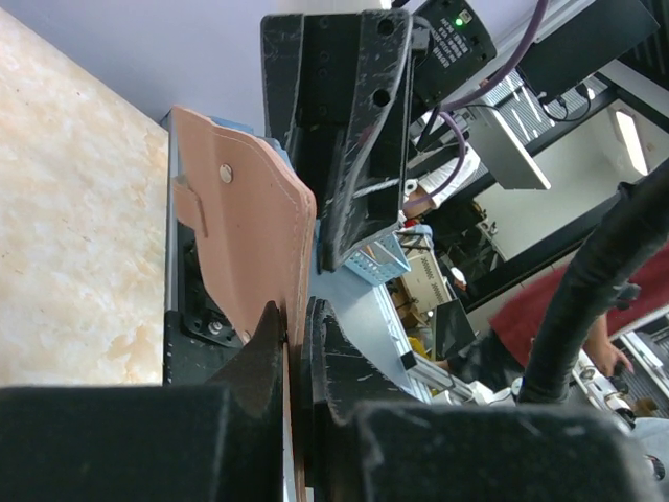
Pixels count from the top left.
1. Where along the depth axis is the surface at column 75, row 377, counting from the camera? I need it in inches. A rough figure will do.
Approx. 12 in
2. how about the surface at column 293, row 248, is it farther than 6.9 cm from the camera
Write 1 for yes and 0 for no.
1
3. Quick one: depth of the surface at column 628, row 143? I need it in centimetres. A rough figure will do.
Approx. 439 cm
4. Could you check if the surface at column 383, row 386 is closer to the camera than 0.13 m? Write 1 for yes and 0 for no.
1
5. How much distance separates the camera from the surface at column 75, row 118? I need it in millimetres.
Approx. 473 mm
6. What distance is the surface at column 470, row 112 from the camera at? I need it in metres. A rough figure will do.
Approx. 1.04 m
